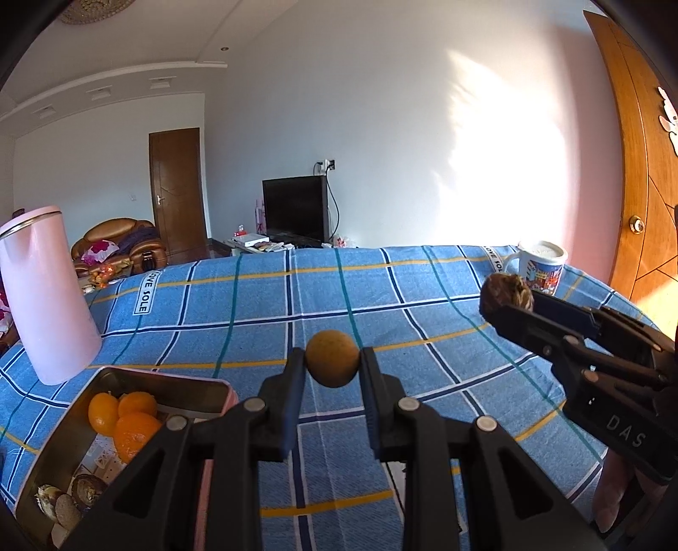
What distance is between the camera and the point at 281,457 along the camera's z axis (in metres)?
0.066

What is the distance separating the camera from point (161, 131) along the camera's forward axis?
9.343 ft

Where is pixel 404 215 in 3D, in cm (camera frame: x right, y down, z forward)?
(39.5, -40.5, 133.1)

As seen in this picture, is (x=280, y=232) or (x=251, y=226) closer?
(x=280, y=232)

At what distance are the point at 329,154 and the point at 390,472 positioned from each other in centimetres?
178.2

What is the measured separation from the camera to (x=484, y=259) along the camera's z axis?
16.83 inches

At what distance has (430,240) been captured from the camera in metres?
1.259

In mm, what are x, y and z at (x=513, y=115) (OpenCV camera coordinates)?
(766, -735, 701)

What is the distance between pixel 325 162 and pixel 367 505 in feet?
5.933

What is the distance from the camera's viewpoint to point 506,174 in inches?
33.36

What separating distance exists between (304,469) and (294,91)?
2282 millimetres

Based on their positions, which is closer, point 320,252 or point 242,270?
point 242,270

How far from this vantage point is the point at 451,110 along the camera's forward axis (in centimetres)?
90.4

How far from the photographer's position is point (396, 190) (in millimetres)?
1315

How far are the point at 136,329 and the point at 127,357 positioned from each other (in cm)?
6.3

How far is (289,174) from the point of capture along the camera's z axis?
1.984m

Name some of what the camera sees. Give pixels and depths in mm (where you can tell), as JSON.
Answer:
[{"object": "pink kettle", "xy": [45, 297]}, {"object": "mangosteen", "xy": [506, 295], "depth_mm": 122}, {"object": "metal tin", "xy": [161, 382], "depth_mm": 171}, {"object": "small round yellow-brown fruit", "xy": [333, 358], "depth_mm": 110}, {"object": "blue checked tablecloth", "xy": [423, 297], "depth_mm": 368}]

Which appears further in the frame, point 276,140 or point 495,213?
point 276,140
